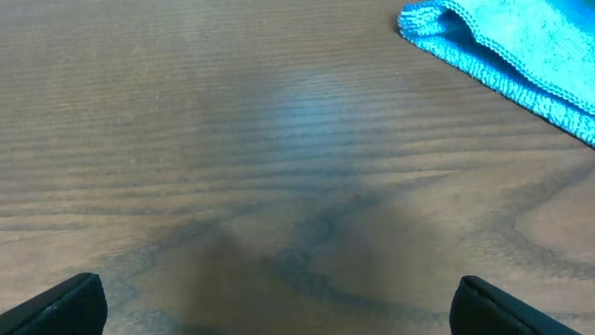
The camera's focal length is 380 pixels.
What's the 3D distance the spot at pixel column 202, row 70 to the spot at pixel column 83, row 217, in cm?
11.1 centimeters.

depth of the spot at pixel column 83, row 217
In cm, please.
19.2 centimeters.

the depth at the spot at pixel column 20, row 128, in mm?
211 millimeters.

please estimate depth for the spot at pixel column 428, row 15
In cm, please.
24.7 centimeters.

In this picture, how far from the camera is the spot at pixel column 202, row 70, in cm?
23.6 centimeters.

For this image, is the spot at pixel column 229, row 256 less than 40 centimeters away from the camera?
Yep.

